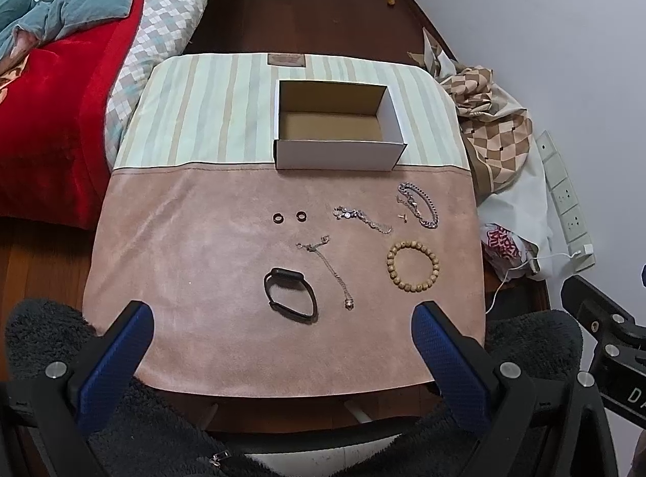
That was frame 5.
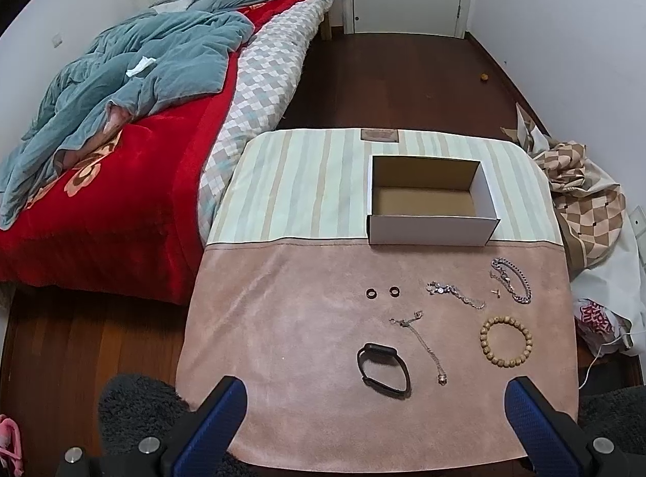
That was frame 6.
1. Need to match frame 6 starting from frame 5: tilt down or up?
Up.
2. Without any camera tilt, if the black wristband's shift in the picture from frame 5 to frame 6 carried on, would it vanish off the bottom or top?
Bottom.
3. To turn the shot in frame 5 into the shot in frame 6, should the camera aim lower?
No.
